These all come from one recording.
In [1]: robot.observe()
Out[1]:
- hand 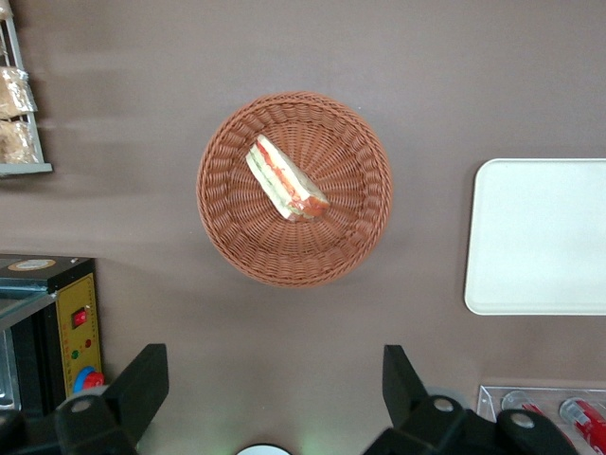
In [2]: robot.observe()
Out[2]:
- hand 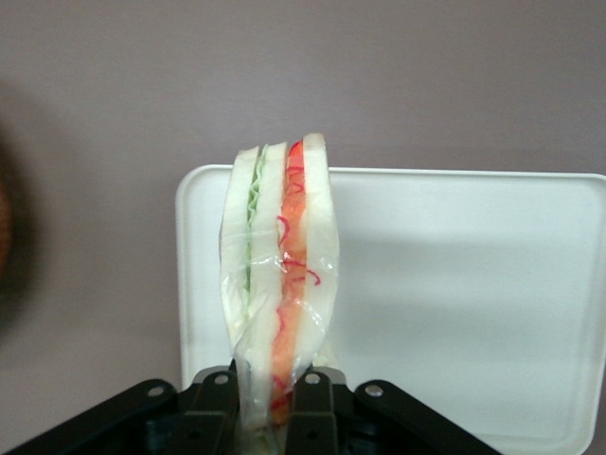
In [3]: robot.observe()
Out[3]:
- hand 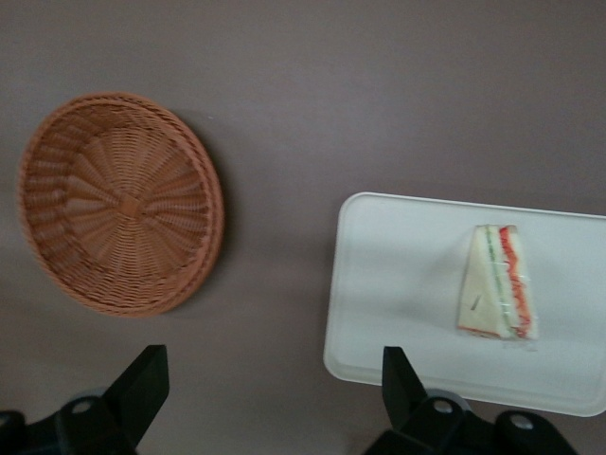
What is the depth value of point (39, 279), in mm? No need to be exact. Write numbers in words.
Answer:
Five hundred sixty-nine millimetres.
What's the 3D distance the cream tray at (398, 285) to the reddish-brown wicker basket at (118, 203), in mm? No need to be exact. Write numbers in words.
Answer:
Four hundred three millimetres.
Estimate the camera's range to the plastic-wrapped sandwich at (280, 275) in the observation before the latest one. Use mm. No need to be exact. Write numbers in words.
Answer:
One hundred forty-two millimetres.
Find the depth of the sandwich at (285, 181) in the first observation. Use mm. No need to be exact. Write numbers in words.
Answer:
Four hundred ninety-three millimetres.
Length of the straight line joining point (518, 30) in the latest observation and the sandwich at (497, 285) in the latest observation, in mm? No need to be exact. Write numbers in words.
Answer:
Three hundred four millimetres.
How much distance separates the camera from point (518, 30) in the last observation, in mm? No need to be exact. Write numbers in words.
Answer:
Four hundred twenty-six millimetres.
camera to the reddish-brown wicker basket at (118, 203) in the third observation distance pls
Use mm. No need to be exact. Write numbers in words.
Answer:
Five hundred fourteen millimetres.
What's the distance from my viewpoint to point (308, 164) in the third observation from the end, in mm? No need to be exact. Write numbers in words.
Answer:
Five hundred seventy-nine millimetres.
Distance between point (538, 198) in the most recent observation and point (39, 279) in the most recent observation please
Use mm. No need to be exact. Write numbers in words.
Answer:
Seven hundred twenty-two millimetres.
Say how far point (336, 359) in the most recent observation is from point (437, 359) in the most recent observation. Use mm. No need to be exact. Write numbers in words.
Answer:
One hundred forty millimetres.
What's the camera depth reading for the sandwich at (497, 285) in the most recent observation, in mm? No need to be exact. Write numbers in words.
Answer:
Four hundred fifty-five millimetres.
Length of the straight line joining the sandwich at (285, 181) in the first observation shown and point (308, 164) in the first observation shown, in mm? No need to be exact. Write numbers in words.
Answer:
Ninety-nine millimetres.
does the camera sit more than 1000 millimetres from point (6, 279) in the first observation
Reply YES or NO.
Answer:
NO.
